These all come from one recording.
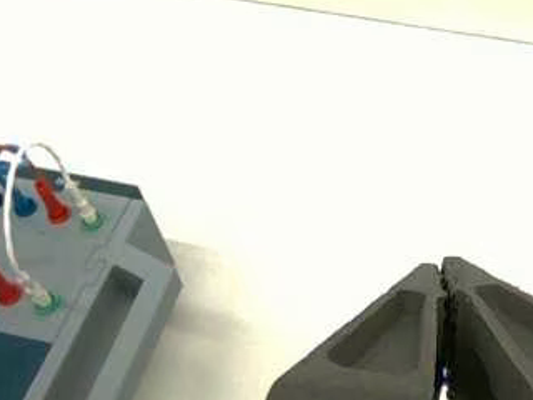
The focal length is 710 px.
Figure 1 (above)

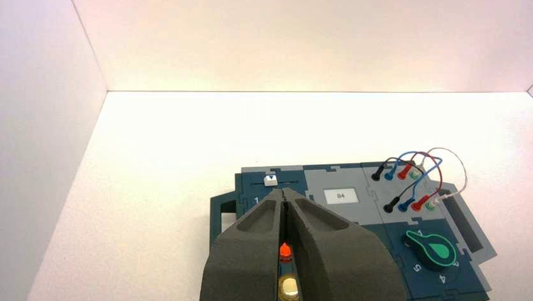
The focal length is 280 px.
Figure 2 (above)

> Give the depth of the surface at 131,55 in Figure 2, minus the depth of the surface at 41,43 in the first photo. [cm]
-10.5
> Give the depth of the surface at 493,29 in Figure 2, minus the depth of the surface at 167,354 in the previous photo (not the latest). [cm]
12.4
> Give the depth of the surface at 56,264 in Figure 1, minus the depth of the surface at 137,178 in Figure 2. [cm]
-6.7
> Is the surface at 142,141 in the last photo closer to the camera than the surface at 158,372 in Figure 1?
No.
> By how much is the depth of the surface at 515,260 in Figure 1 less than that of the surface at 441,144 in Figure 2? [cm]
13.7
